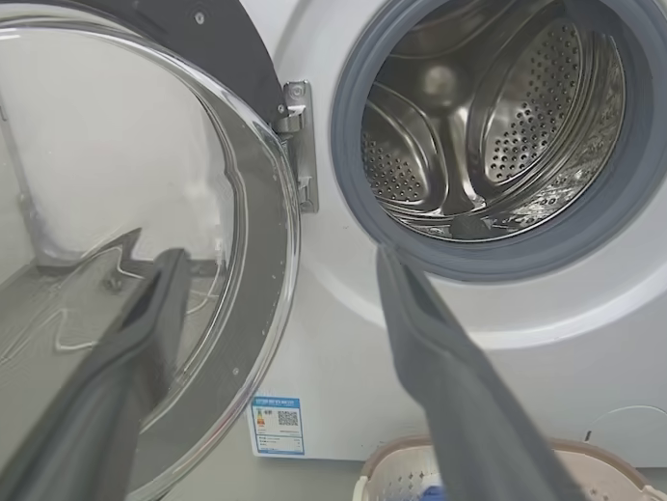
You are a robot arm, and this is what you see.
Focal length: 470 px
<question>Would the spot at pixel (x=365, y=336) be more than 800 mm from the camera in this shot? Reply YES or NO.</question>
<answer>NO</answer>
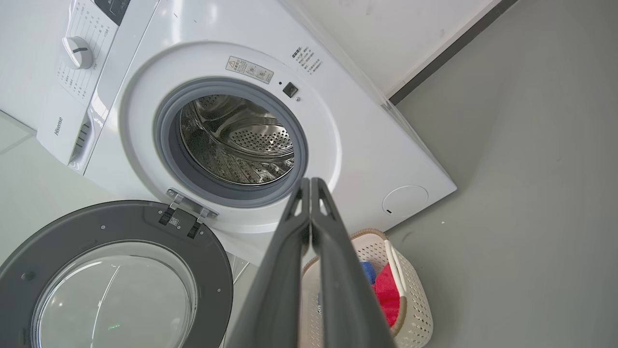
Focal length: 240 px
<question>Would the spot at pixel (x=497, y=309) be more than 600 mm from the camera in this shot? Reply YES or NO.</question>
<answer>NO</answer>
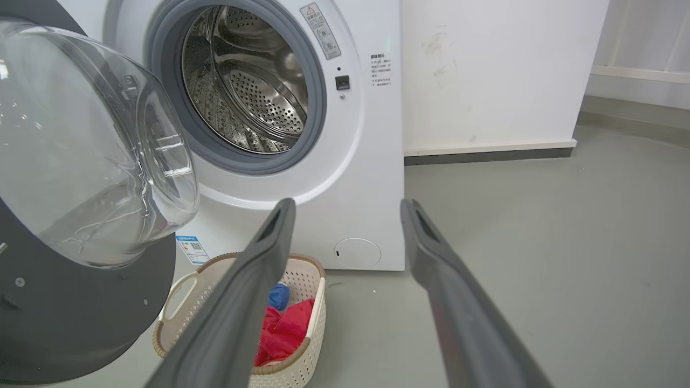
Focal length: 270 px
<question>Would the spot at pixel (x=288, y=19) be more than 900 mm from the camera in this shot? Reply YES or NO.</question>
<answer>NO</answer>
